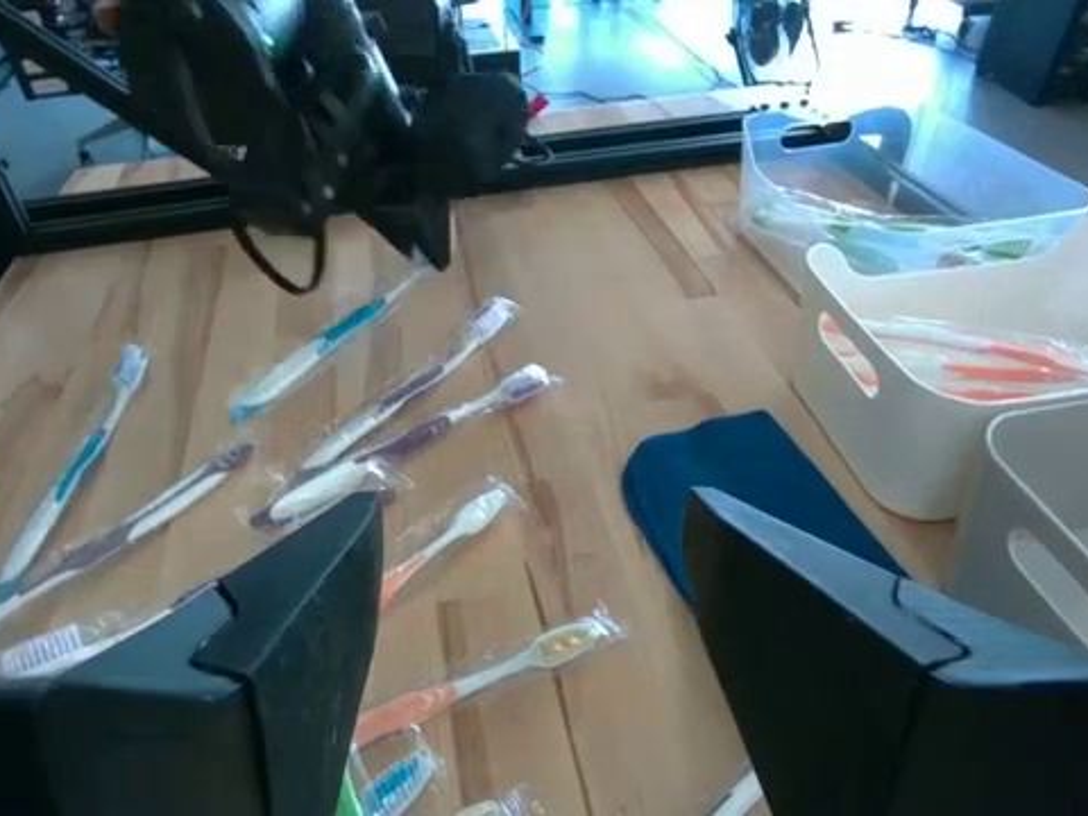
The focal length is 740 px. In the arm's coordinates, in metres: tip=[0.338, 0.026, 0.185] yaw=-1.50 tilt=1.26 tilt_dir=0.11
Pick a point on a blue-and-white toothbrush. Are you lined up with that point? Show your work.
Blue-and-white toothbrush: pixel (325, 352)
Spot straight below the gripper: below the image
Error right in the image ≈ -0.134 m
Error up in the image ≈ 0.327 m
Image right, in the arm's axes = (cos(yaw), sin(yaw)) = (cos(-1.50), sin(-1.50)) = (0.071, -0.997)
Image up, in the arm's axes = (-sin(yaw), cos(yaw)) = (0.997, 0.071)
Move = error right × image right + error up × image up = -0.134 × (0.071, -0.997) + 0.327 × (0.997, 0.071) = (0.317, 0.157) m
New position = tip + move = (0.338, 0.026) + (0.317, 0.157) = (0.655, 0.183) m
Distance to move = √(0.317² + 0.157²) = 0.354 m
Lined up (within 0.02 m)? 0.354 ≥ 0.02, so no
